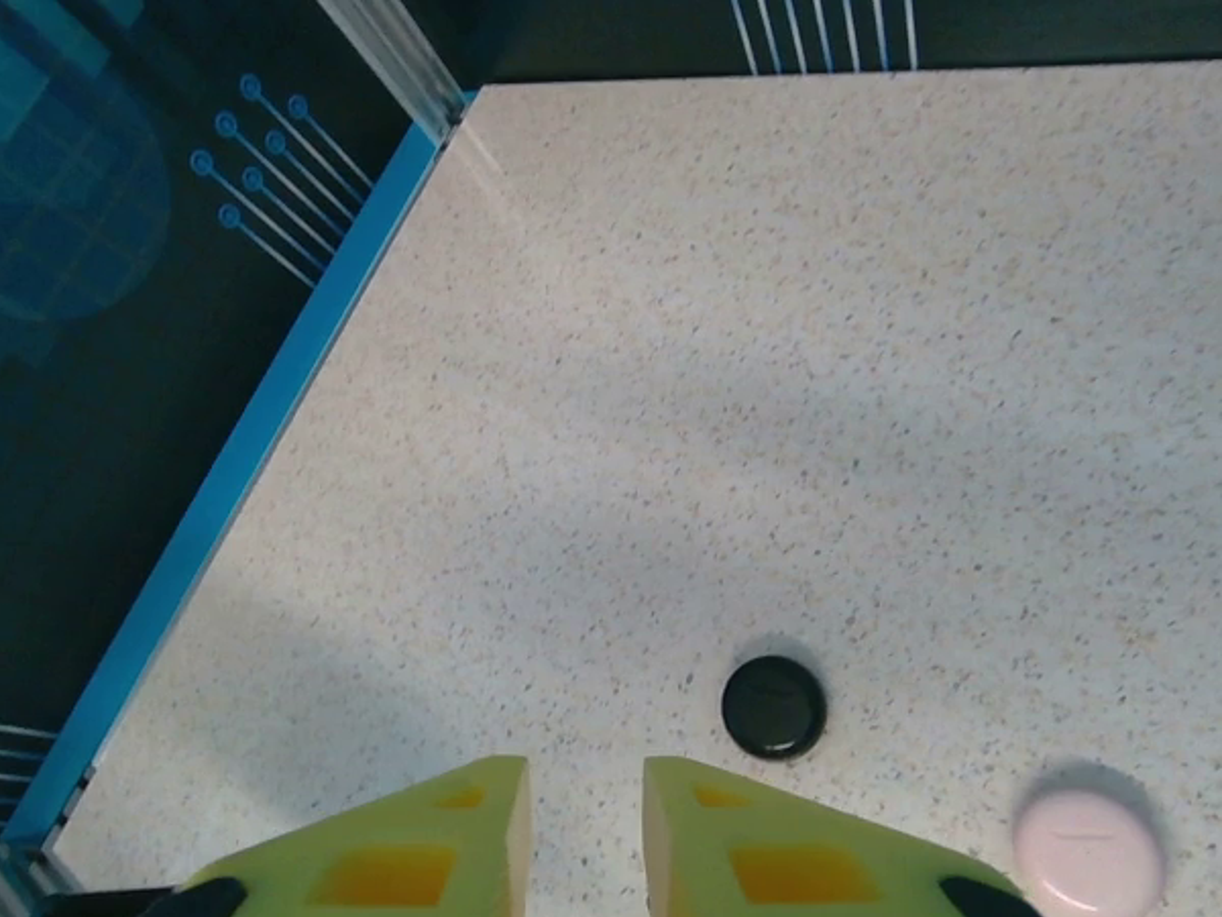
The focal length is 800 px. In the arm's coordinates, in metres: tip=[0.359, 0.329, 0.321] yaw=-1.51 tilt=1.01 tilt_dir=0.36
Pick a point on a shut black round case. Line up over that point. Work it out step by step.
Shut black round case: pixel (774, 708)
Spot straight below the gripper: (890, 880)
Error right in the picture: about -0.036 m
Error up in the picture: about 0.073 m
Picture right, in the arm's axes = (cos(yaw), sin(yaw)) = (cos(-1.51), sin(-1.51)) = (0.061, -0.998)
Picture up, in the arm's axes = (-sin(yaw), cos(yaw)) = (0.998, 0.061)
Move = error right * picture right + error up * picture up = -0.036 * (0.061, -0.998) + 0.073 * (0.998, 0.061) = (0.071, 0.040) m
New position = tip + move = (0.359, 0.329) + (0.071, 0.040) = (0.430, 0.369) m
Length of the move = sqrt(0.071^2 + 0.040^2) = 0.081 m
Lined up before the move (within 0.02 m)? 0.081 >= 0.02, so no
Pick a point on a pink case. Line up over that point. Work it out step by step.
Pink case: pixel (1088, 850)
Spot straight below the gripper: (890, 880)
Error right in the picture: about 0.075 m
Error up in the picture: about 0.007 m
Picture right, in the arm's axes = (cos(yaw), sin(yaw)) = (cos(-1.51), sin(-1.51)) = (0.061, -0.998)
Picture up, in the arm's axes = (-sin(yaw), cos(yaw)) = (0.998, 0.061)
Move = error right * picture right + error up * picture up = 0.075 * (0.061, -0.998) + 0.007 * (0.998, 0.061) = (0.012, -0.074) m
New position = tip + move = (0.359, 0.329) + (0.012, -0.074) = (0.371, 0.255) m
Length of the move = sqrt(0.012^2 + (-0.074)^2) = 0.075 m
Lined up before the move (within 0.02 m)? 0.075 >= 0.02, so no
